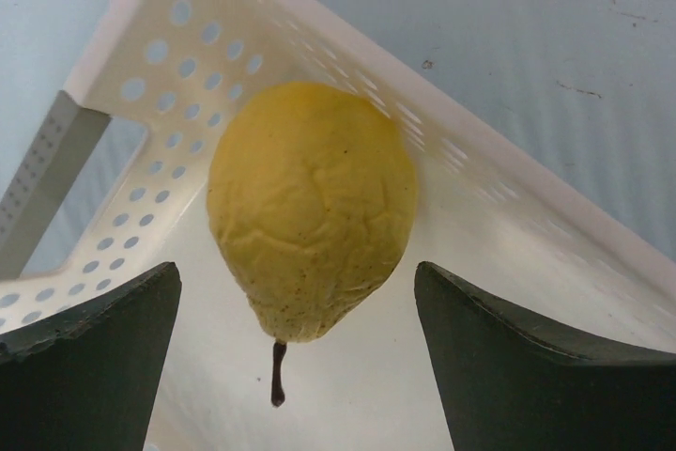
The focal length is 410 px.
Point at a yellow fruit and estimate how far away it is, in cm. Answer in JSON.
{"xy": [313, 194], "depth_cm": 11.6}
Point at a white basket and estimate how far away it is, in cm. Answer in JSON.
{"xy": [509, 229], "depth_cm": 15.4}
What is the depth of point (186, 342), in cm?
21.1
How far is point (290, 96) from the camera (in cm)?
12.6
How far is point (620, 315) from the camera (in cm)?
14.3
